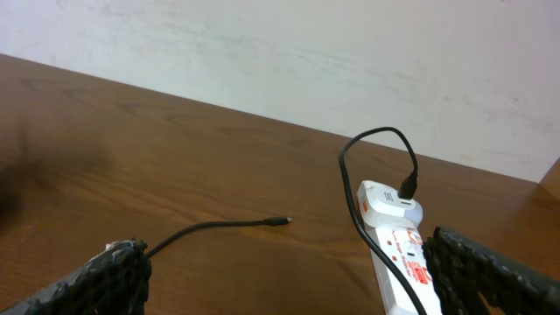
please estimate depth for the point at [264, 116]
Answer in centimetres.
About 62 cm.
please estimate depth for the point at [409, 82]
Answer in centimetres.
About 56 cm.
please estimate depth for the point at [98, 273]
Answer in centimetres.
About 8 cm.
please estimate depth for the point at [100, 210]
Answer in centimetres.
About 31 cm.
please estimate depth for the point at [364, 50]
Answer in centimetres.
About 54 cm.
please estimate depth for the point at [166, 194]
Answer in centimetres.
About 35 cm.
